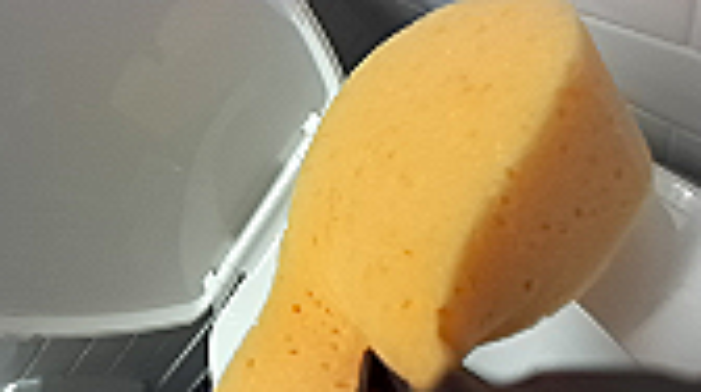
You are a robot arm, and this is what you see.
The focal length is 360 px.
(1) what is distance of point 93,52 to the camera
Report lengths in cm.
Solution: 24.7
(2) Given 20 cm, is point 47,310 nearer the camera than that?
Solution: no
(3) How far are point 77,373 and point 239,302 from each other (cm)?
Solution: 67.2
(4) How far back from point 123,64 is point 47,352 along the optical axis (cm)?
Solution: 43.8
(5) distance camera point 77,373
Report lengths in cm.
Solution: 77.2
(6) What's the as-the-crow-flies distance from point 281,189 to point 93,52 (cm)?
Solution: 17.8
